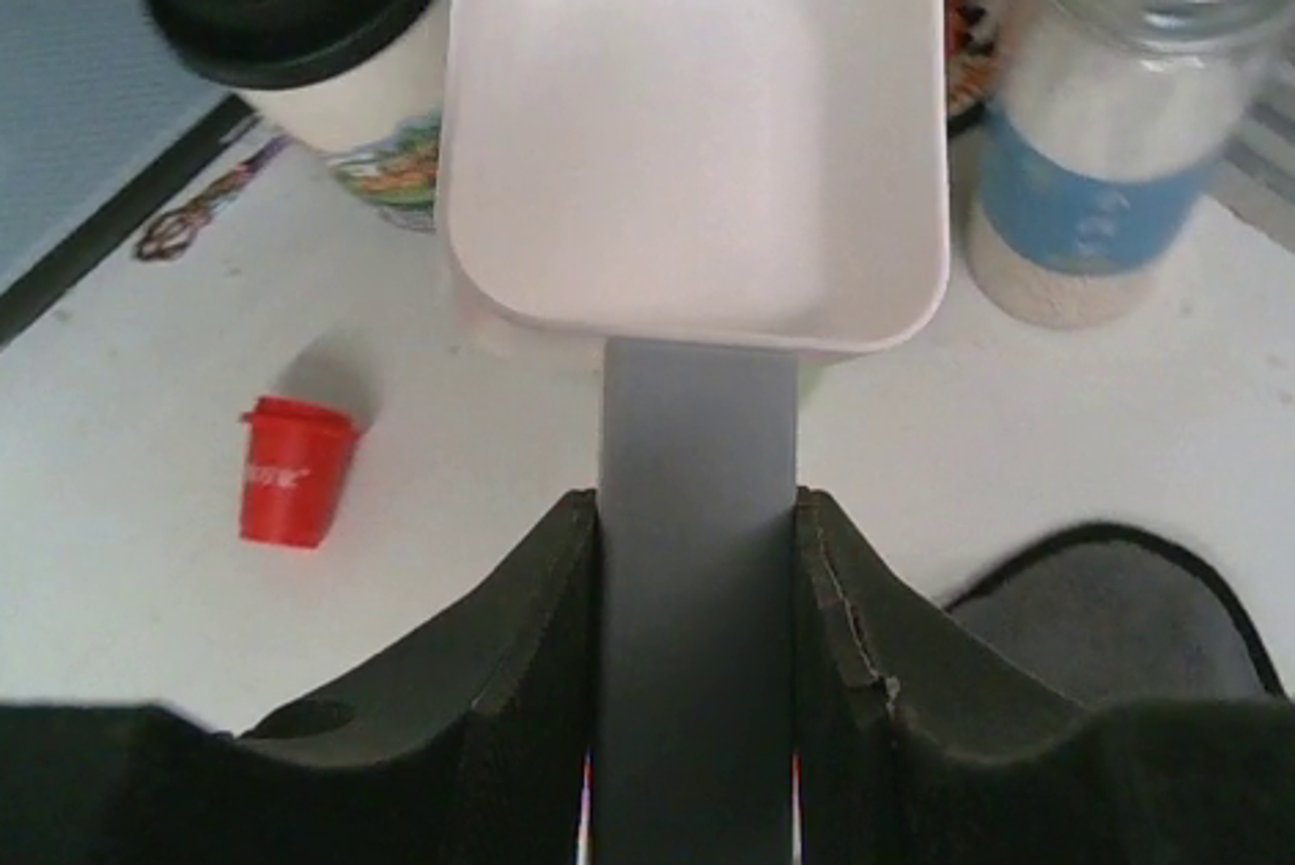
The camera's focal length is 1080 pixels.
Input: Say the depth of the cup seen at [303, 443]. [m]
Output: 0.324 m or so.
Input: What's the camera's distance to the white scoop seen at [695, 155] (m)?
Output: It's 0.160 m away.
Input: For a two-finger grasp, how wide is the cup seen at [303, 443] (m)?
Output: It's about 0.030 m across.
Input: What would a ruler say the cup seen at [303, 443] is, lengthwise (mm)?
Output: It's about 44 mm long.
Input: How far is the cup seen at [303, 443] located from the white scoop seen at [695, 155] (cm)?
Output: It's about 20.8 cm.
